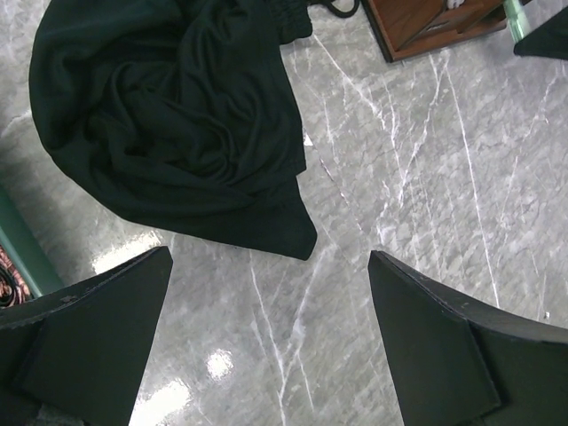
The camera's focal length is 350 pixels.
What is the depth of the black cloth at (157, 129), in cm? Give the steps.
Real size ≈ 21.0 cm
Edge pixels: (37, 129), (302, 129)
Size in pixels = 302 - 37 = 265 px
Depth = focal length · real size / size in pixels = 350 · 21.0 / 265 = 27.7 cm
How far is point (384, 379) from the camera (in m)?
0.360
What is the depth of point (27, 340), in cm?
6.6
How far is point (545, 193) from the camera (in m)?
0.463
